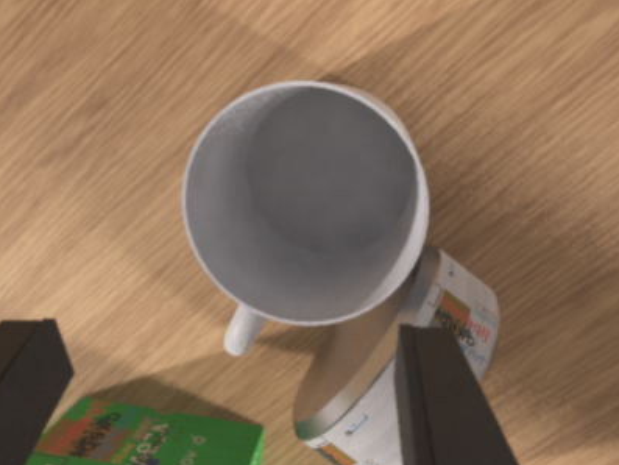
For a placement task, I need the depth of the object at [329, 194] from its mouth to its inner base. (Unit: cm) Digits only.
7
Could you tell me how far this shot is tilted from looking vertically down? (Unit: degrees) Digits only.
18
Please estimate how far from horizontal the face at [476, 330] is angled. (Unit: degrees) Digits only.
54
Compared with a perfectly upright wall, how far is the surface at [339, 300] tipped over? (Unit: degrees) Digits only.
0
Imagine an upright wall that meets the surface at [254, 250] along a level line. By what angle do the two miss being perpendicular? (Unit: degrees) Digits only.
90
